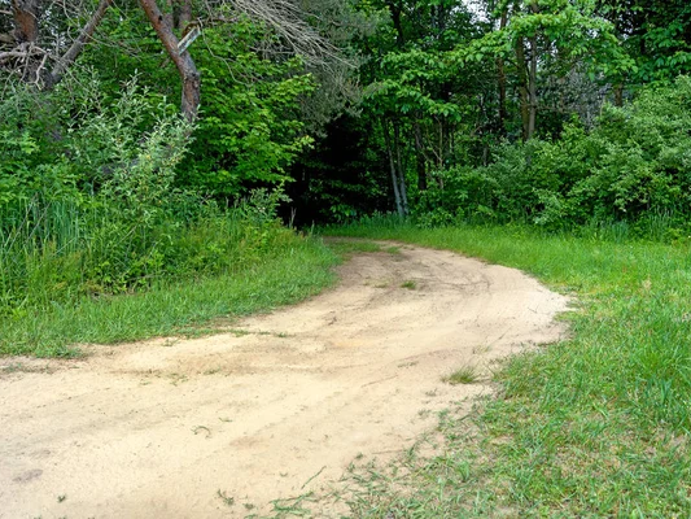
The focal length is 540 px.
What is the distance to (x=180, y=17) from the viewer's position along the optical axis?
10073 mm

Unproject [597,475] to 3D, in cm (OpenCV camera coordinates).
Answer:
(104, 89, 221)

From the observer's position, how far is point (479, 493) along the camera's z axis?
2.16 meters

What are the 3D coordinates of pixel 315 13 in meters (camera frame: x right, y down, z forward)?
(-0.65, -5.36, 11.84)

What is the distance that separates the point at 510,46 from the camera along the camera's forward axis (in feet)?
39.0

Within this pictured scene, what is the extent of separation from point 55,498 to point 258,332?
2.58 m

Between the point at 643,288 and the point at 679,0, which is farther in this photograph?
the point at 679,0

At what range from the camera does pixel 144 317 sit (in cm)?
497

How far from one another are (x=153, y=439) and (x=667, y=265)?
20.6 feet

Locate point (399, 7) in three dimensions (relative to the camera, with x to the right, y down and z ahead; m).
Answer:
(1.58, -7.28, 15.61)

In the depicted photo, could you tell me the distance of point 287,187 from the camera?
55.5 ft

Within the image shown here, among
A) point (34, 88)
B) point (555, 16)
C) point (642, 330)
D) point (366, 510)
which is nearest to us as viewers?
point (366, 510)

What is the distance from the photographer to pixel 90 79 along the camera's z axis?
8.02m

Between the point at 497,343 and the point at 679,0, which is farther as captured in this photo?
the point at 679,0

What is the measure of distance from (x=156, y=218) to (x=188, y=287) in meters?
1.40

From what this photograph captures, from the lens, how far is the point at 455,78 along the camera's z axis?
15.7 meters

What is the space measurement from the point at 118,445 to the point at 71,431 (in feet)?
1.13

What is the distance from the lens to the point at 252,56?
10.2 m

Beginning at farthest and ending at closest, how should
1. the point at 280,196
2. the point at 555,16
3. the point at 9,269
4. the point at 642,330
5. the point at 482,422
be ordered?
1. the point at 555,16
2. the point at 280,196
3. the point at 9,269
4. the point at 642,330
5. the point at 482,422

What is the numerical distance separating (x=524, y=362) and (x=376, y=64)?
43.7 feet

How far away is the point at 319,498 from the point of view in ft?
7.26

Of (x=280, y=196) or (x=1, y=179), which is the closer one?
(x=1, y=179)

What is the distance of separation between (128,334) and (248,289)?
1777 millimetres
